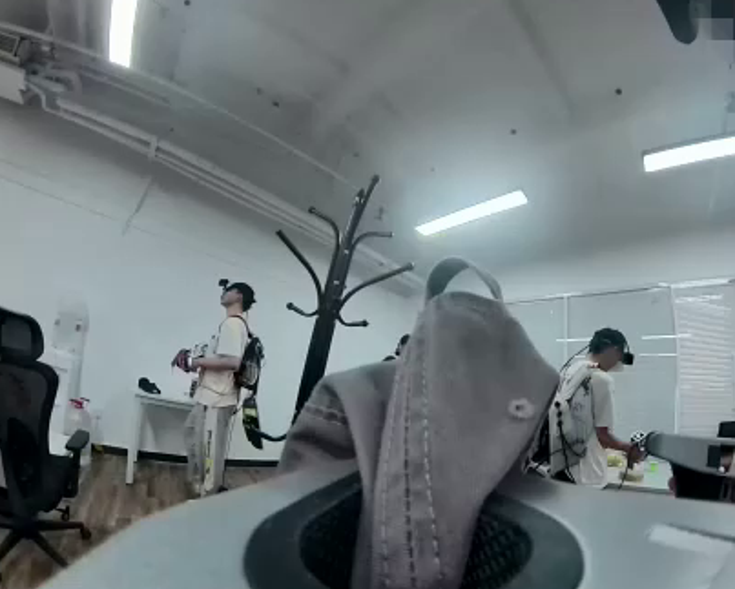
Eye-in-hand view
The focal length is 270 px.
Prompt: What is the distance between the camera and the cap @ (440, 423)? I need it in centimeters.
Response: around 8.0 centimeters

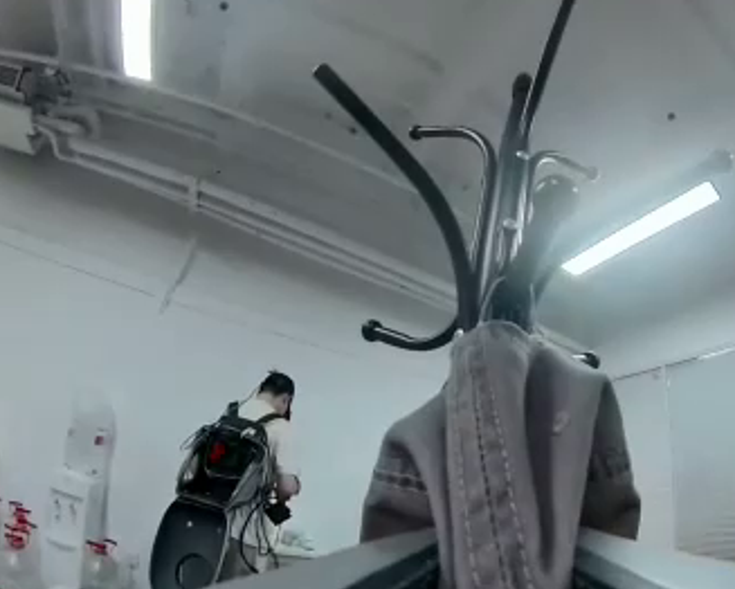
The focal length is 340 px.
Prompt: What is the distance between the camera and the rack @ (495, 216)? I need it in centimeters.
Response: around 27.6 centimeters

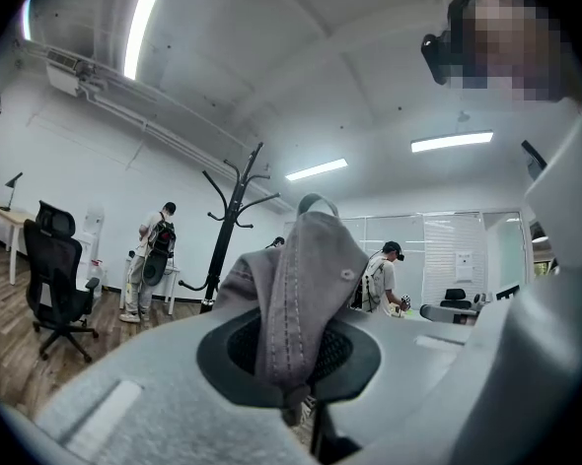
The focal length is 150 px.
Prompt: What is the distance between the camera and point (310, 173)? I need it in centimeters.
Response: around 270.8 centimeters

